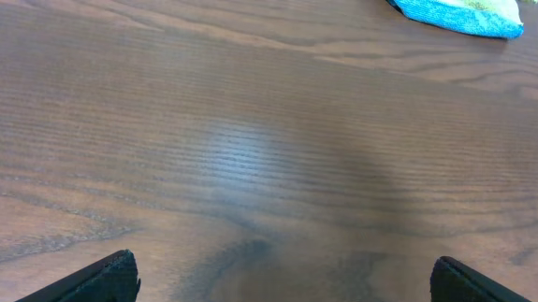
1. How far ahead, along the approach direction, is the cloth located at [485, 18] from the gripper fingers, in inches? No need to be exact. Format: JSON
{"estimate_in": 12}
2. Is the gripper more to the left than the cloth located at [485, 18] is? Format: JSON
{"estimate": true}
